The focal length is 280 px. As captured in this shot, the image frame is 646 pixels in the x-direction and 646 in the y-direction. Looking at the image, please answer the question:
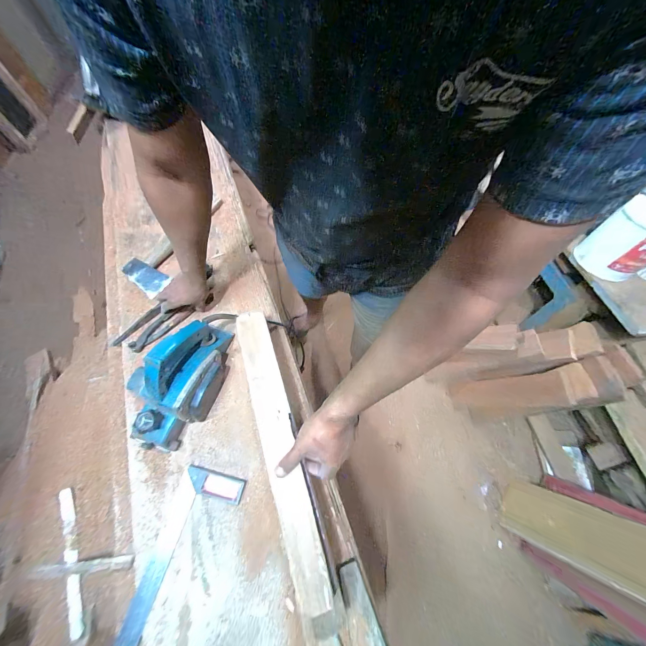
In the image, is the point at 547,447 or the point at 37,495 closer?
the point at 37,495

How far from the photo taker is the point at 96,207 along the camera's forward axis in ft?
6.490

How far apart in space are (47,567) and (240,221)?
0.870m

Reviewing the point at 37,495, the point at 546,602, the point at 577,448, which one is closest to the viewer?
the point at 37,495

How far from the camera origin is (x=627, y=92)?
0.139 m

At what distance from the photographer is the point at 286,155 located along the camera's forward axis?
0.273 m

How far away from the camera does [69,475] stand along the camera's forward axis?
59.1cm

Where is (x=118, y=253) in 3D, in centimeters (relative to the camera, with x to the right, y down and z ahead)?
(-58.1, -19.8, 78.1)

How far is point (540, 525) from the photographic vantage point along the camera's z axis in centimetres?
97.1

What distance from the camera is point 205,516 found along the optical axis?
0.515m

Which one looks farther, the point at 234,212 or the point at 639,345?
the point at 639,345

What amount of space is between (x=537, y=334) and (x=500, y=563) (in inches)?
32.47

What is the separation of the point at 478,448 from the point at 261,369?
1098mm

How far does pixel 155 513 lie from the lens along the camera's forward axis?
52.0 cm

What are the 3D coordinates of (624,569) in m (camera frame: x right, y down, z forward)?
(0.895, 0.732, 0.817)

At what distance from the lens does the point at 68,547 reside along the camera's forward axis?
1.748 ft

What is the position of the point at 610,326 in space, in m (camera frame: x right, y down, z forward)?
(0.997, 0.011, 0.954)

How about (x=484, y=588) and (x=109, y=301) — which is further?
(x=484, y=588)

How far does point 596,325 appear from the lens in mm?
959

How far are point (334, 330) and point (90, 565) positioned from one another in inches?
41.34

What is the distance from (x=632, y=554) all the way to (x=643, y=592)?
3.43 inches

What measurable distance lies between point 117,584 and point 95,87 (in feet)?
4.520

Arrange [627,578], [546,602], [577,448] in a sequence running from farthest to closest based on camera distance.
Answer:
[577,448], [546,602], [627,578]
